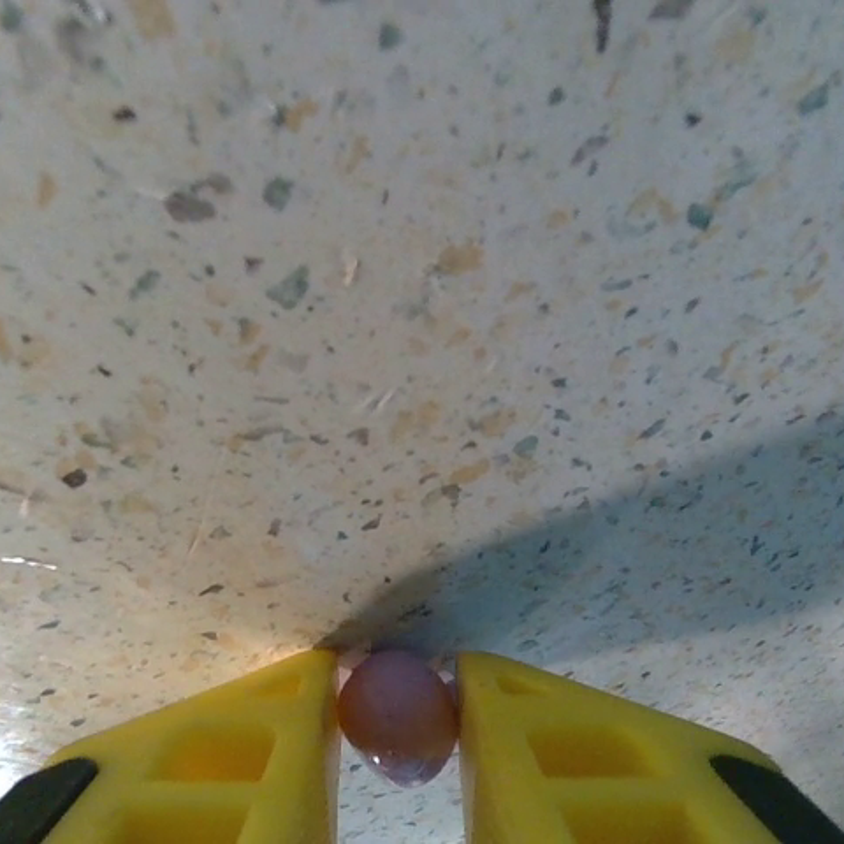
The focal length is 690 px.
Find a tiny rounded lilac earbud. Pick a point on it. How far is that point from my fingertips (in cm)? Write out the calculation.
Where the fingertips would meet: pixel (397, 684), depth ~ 9.3 cm
Tiny rounded lilac earbud: pixel (398, 718), depth ~ 8.3 cm
Forward = object depth - fingertip depth = 8.3 - 9.3 = -1.0 cm
Right of the fingertips ~ 0.0 cm
Down from the fingertips ~ 0.0 cm
Total distance = sqrt(forward**2 + right**2 + down**2) = sqrt((-1.0)**2 + 0.0**2 + 0.0**2) = 1.0 cm
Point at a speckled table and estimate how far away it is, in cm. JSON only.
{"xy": [350, 266], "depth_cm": 5.3}
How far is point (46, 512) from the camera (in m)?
0.062
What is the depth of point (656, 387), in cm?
7.3
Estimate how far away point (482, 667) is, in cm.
8.2
